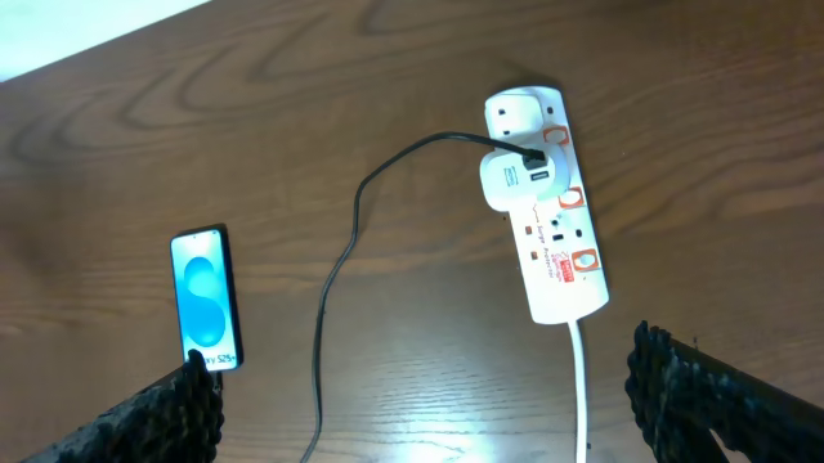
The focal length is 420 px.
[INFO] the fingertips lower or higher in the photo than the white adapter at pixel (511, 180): lower
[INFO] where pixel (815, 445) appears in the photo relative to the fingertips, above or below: below
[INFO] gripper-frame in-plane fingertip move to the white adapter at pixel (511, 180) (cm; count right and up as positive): 8.1, -3.2
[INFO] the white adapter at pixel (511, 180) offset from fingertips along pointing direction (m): 0.249
